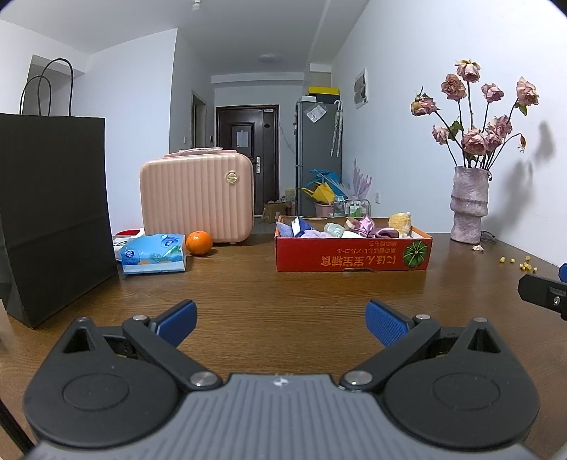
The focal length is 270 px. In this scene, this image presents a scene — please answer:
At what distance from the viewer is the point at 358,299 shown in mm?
409

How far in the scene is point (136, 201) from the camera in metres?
2.747

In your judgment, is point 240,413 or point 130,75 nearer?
point 240,413

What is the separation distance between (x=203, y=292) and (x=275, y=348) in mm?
192

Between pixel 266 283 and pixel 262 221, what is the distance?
424.0 centimetres

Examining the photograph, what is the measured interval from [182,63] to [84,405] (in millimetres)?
3595

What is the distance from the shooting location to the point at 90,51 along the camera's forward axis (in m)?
2.120

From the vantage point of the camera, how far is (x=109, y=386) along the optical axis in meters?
0.047

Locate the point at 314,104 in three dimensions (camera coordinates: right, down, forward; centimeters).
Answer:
(39.5, -165.5, 299.3)

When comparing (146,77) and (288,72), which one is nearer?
(146,77)

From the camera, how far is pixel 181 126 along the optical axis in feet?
9.816

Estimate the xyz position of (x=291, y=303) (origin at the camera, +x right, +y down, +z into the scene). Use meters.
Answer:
(0.014, 0.103, 0.400)

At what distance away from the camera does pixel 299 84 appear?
14.490 feet

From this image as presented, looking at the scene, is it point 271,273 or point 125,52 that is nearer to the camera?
point 271,273

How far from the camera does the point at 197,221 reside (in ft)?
2.185

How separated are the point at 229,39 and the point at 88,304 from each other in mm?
3639

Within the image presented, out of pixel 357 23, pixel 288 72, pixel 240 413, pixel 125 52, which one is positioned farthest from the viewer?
pixel 288 72

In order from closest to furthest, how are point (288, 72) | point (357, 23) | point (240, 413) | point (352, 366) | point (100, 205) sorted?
point (240, 413) → point (352, 366) → point (100, 205) → point (357, 23) → point (288, 72)

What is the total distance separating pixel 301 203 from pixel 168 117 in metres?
1.928

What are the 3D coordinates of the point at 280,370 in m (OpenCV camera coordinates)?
(-0.002, 0.142, 0.257)

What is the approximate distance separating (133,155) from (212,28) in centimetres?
181.9

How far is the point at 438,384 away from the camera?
1.96 inches

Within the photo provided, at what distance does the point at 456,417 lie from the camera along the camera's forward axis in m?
0.038
